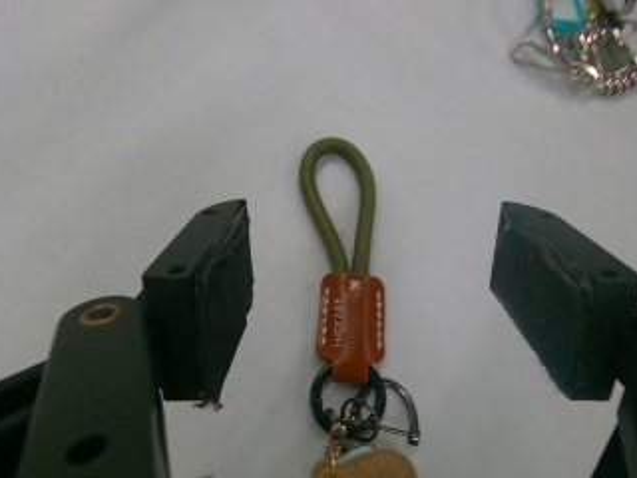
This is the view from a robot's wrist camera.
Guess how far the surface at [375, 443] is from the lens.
Somewhere near 15.2 centimetres.
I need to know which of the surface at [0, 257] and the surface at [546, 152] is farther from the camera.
My answer is the surface at [546, 152].
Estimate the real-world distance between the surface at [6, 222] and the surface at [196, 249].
Roughly 13.6 centimetres in a straight line.
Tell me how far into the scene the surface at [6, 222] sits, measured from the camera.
About 17.5 centimetres.
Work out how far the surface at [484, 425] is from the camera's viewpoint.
Around 15.6 centimetres.
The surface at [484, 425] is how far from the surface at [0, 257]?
approx 19.3 centimetres
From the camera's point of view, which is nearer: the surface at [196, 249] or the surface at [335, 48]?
The closer one is the surface at [196, 249].
